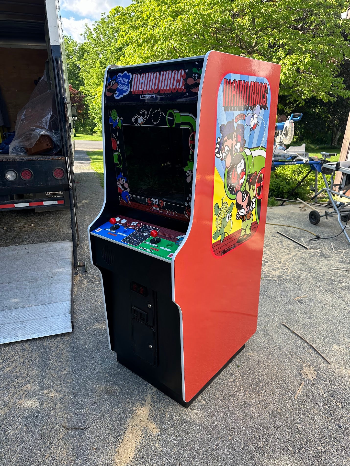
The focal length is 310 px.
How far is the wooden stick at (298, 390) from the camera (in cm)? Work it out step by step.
Edge pixels: (303, 381), (294, 399)
True size ≈ 15.7 cm
Size in the image = sqrt((303 - 294)^2 + (399 - 381)^2) = 20 px
Distance = focal length * true size / size in the image = 310 * 15.7 / 20 = 243.3 cm
